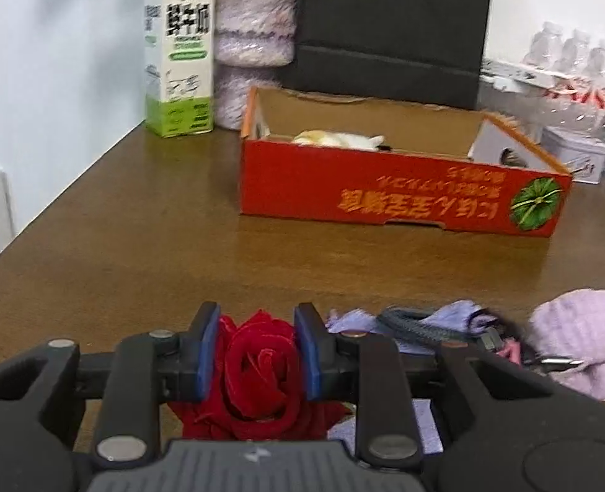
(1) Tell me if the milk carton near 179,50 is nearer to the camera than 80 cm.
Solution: Yes.
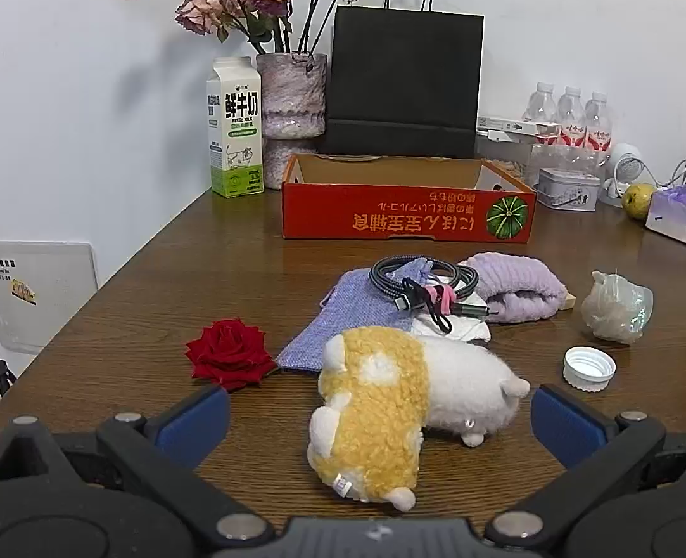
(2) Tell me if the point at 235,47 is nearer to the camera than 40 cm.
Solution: No.
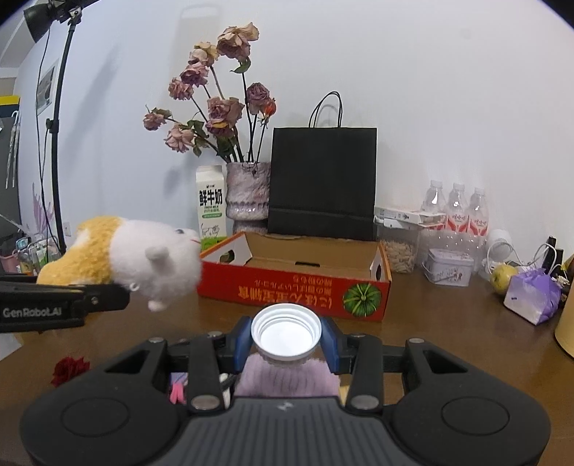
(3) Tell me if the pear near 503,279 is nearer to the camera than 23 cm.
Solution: No.
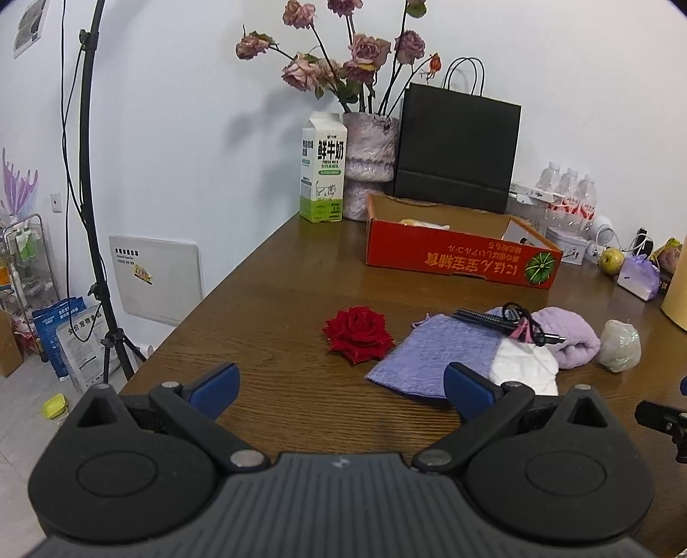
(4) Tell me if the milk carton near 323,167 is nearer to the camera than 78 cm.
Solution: Yes.
